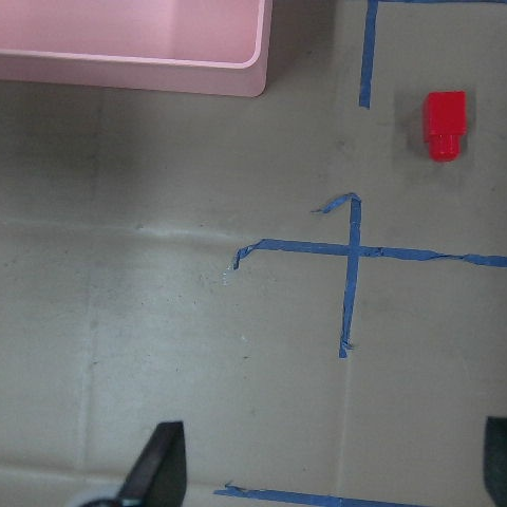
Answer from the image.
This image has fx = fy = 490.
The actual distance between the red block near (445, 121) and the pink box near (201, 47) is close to 9.3 in.
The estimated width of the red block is 1.4 in.
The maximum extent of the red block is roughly 2.3 in.
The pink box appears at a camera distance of 18.3 in.
